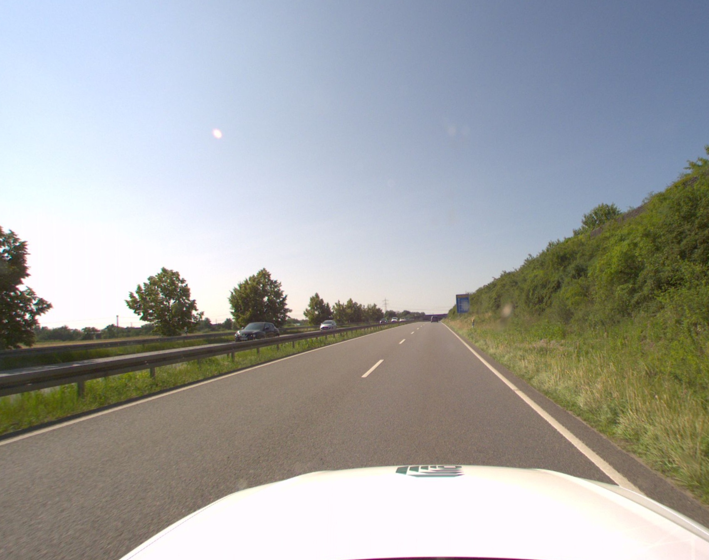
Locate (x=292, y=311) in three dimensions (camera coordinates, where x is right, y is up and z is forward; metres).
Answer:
(-7.21, -3.95, 51.68)

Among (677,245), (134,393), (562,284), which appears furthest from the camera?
(562,284)

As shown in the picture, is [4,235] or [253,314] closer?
[4,235]

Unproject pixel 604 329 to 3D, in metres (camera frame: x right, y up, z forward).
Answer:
(9.33, -1.80, 13.62)

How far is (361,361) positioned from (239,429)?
26.5 feet

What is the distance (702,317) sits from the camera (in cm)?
830

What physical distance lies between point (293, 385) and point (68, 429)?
12.8 ft

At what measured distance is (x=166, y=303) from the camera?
120ft

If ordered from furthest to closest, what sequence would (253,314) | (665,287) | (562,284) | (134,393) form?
(253,314)
(562,284)
(665,287)
(134,393)

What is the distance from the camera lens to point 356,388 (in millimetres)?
8403

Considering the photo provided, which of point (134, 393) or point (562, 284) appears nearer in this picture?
point (134, 393)

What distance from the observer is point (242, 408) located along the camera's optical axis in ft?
23.4

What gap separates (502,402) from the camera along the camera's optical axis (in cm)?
641

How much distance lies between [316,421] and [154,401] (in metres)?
3.87

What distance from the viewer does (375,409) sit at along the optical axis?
6462 millimetres

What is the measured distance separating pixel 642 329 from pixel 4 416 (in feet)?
49.0

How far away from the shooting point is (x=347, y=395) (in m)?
7.79

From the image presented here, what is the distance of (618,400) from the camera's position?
4.59 m

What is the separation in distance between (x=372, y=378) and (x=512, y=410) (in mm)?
4251

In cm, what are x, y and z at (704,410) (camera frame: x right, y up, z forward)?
(552, -202, 539)

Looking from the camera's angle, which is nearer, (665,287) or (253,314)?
(665,287)

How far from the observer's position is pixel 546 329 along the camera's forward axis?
17.8 m

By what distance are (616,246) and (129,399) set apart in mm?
14644
